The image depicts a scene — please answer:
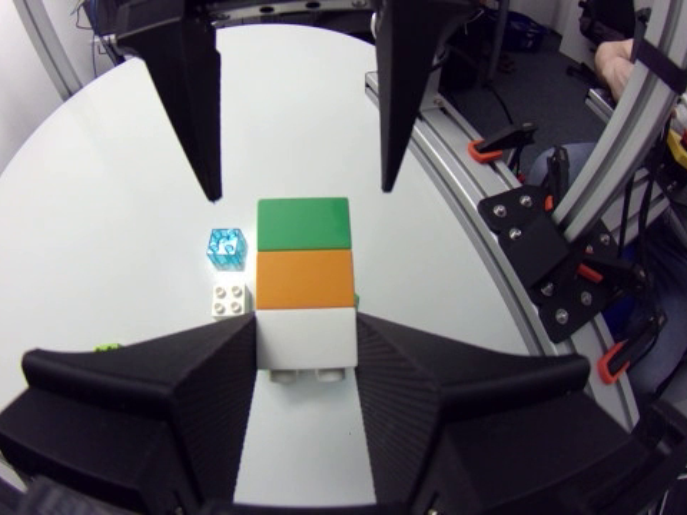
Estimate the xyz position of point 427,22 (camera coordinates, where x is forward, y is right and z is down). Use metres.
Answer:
(0.091, 0.033, -0.082)

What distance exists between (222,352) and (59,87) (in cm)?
99.6

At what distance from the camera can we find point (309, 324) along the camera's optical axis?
99mm

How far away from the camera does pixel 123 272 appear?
0.312 metres

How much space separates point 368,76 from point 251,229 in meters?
0.286

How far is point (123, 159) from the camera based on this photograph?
16.08 inches

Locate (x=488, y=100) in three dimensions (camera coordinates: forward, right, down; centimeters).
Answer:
(160.5, 87.6, -88.1)

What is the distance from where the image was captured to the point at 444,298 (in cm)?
30.0

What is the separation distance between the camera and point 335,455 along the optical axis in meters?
0.233

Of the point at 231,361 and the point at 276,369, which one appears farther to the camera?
the point at 276,369

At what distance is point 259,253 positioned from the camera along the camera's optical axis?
0.102 metres

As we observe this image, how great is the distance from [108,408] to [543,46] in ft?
11.415

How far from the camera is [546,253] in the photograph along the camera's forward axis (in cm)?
23.3

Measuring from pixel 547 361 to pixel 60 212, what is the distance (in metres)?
0.572

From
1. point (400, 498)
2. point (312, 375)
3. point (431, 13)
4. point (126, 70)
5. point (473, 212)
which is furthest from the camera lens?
point (126, 70)

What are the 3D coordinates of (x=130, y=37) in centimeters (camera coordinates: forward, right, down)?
(8.4, -8.0, -8.5)

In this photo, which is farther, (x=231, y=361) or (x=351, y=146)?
(x=351, y=146)

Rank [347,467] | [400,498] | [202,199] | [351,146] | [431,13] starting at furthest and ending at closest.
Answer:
[351,146] → [202,199] → [347,467] → [431,13] → [400,498]

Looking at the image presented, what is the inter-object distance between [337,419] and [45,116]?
47.36 inches

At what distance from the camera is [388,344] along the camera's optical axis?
0.227 ft

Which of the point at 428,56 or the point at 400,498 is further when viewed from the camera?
the point at 428,56

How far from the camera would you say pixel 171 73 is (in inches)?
3.72

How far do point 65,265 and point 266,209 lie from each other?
1.314 feet
